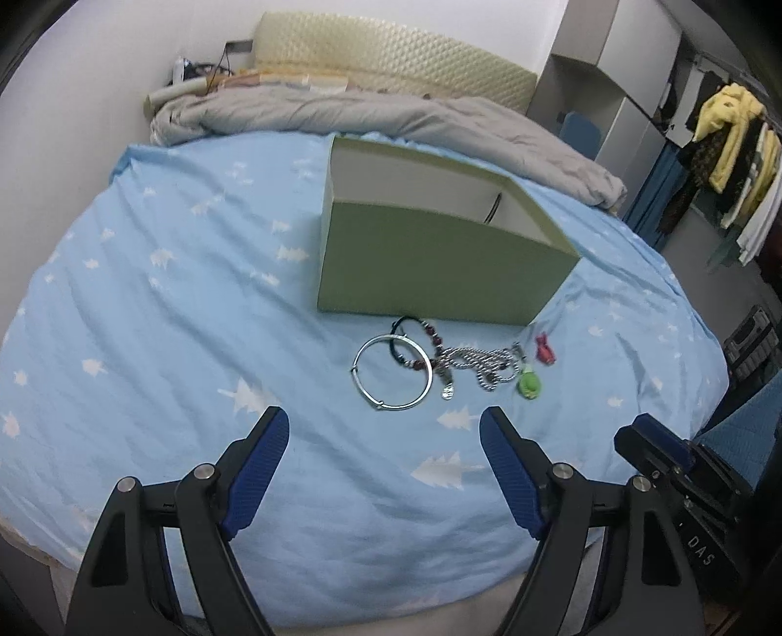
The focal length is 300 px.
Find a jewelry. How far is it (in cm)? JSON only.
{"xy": [379, 405], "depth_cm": 22.2}
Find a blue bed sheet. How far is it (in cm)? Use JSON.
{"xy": [169, 319], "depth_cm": 21.8}
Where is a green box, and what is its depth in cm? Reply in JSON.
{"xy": [405, 239], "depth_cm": 22.1}
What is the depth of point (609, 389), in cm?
28.6
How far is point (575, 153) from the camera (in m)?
0.930
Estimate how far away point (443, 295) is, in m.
0.270
